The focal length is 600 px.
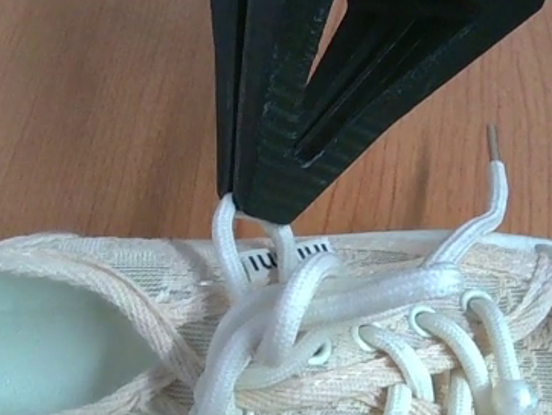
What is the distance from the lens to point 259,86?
0.384ft

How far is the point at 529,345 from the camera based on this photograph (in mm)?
156

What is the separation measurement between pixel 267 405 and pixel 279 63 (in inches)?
2.74

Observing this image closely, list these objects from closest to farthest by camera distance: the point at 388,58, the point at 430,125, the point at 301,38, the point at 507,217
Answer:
the point at 301,38
the point at 388,58
the point at 507,217
the point at 430,125

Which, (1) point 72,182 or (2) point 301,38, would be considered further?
(1) point 72,182

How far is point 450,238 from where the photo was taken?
0.15m

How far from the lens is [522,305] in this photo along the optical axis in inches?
5.63

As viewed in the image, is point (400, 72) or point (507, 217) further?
point (507, 217)

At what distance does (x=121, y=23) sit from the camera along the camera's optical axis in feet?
0.85

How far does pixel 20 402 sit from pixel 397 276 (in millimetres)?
86

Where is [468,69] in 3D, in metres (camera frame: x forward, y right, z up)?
(0.249, 0.079, 0.056)

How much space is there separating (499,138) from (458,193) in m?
0.03

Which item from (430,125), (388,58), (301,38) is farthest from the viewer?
(430,125)

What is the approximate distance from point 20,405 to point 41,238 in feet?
0.12

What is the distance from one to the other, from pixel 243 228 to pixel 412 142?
74 mm

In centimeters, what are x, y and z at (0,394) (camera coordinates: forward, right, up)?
(13.0, -6.2, -4.2)

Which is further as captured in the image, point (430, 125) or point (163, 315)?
point (430, 125)

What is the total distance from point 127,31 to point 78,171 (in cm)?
7.0

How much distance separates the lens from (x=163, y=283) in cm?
12.6

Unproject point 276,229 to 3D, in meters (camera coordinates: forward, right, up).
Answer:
(0.139, 0.000, -0.005)

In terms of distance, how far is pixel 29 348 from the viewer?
134 millimetres

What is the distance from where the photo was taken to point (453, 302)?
14.4cm

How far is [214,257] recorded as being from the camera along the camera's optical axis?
0.13 meters
